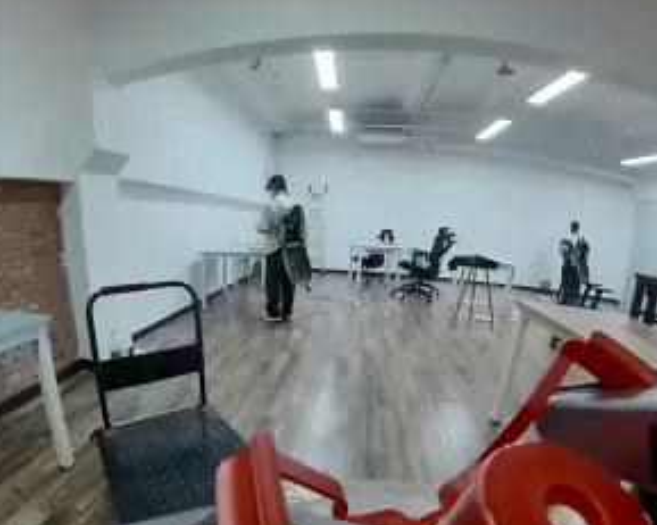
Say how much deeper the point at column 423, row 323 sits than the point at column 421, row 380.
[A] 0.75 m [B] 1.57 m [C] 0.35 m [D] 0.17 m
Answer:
B
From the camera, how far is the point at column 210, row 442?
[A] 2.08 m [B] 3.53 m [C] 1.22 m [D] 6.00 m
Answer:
C
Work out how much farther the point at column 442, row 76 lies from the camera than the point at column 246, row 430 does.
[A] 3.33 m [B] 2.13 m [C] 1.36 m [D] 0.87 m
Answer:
A
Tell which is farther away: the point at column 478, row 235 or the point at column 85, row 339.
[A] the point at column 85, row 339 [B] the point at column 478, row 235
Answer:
B
